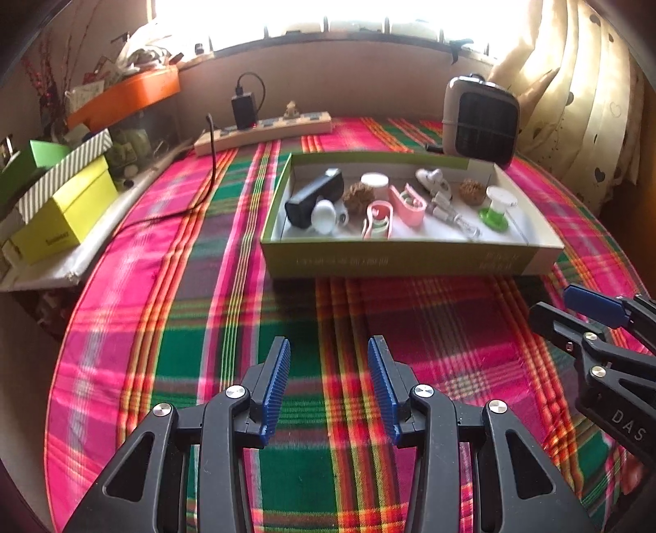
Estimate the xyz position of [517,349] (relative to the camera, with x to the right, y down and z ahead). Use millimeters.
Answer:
(126, 47, 129)

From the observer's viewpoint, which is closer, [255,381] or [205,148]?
[255,381]

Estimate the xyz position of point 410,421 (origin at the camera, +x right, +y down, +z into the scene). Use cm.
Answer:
(2.6, 4.5, 6.8)

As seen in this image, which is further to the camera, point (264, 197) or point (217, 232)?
point (264, 197)

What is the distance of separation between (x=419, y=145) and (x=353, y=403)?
0.391 metres

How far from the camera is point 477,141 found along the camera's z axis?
0.264 meters

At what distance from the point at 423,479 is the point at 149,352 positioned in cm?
17.9

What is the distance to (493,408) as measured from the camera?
0.202ft

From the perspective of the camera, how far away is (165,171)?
36.4cm

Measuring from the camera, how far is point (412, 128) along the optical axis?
427 millimetres

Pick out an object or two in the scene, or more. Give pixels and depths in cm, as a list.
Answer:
- plaid-covered worktop (205, 328): 15.4 cm
- power strip (262, 131): 37.3 cm
- shallow cardboard tray (402, 262): 15.8 cm
- white round knob (324, 216): 18.7 cm

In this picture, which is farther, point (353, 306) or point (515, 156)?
point (515, 156)

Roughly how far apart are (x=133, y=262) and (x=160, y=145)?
1.328 ft

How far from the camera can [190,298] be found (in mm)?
171

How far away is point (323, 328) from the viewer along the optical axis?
5.96 inches

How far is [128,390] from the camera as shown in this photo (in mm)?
121

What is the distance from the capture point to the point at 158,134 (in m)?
0.405

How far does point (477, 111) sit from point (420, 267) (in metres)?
0.262
